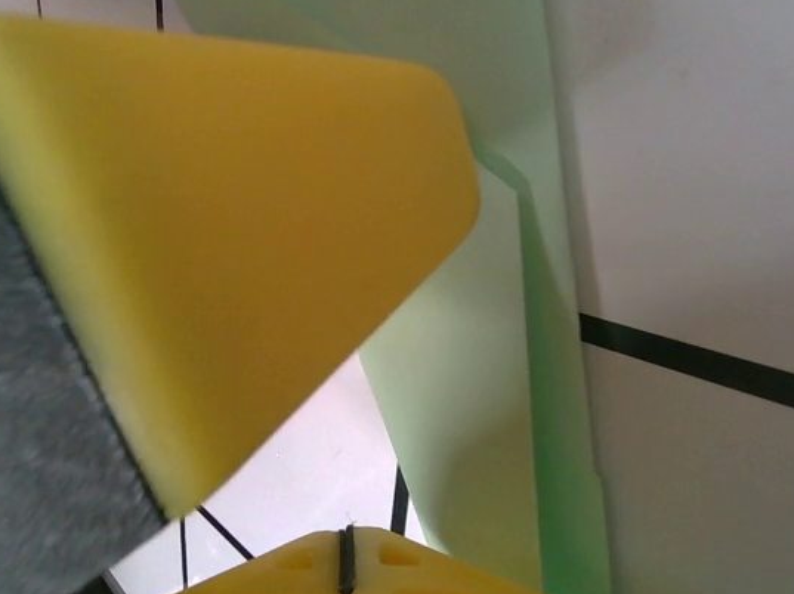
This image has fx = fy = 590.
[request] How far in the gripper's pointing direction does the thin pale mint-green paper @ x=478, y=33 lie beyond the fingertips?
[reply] About 31 millimetres along the axis.
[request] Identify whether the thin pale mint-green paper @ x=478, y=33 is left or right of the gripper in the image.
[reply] Hmm, right.
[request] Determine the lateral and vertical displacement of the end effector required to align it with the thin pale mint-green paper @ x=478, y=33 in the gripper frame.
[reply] It's 19 millimetres right and 76 millimetres up in the gripper's frame.
